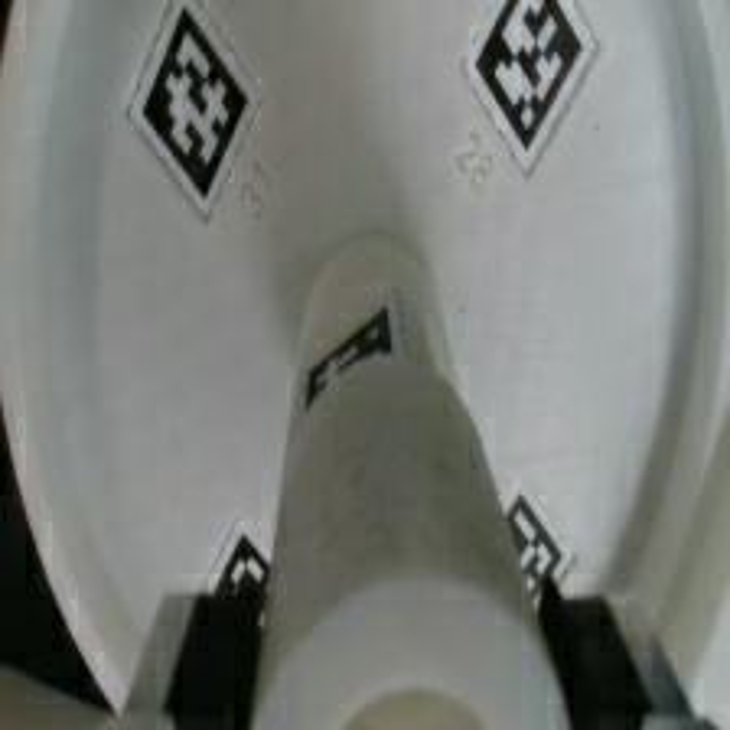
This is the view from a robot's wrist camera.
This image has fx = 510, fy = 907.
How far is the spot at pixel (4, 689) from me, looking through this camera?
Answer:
Roughly 15.9 centimetres.
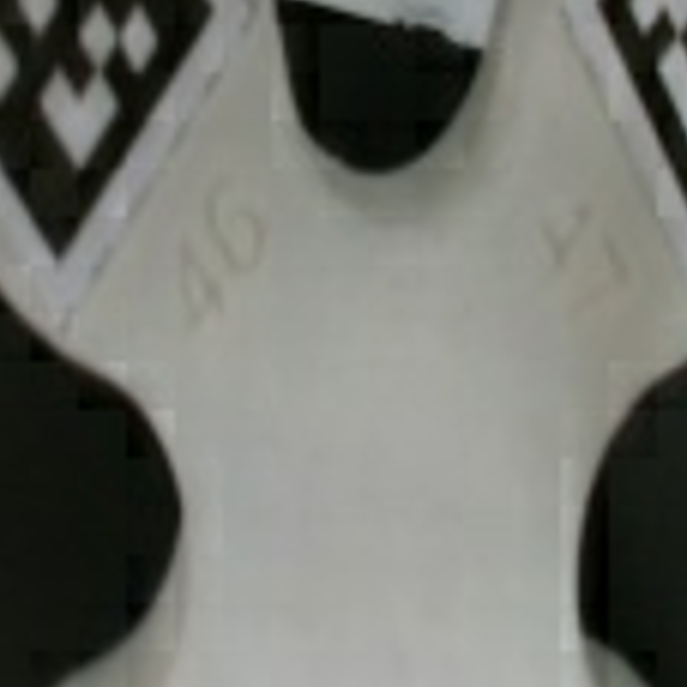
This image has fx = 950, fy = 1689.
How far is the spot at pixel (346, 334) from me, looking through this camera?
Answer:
Roughly 9.0 centimetres.
